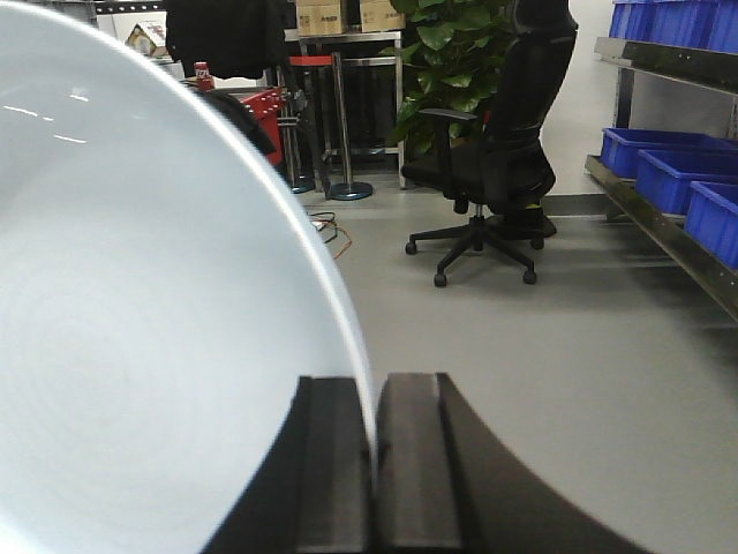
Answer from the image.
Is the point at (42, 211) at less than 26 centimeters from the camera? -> Yes
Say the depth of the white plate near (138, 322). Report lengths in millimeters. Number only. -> 158
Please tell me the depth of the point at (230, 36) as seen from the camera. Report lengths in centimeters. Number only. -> 244.2
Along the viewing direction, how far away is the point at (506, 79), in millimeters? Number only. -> 2145
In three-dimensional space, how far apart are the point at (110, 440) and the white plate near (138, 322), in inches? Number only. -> 1.4
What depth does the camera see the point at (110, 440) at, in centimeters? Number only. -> 16.4
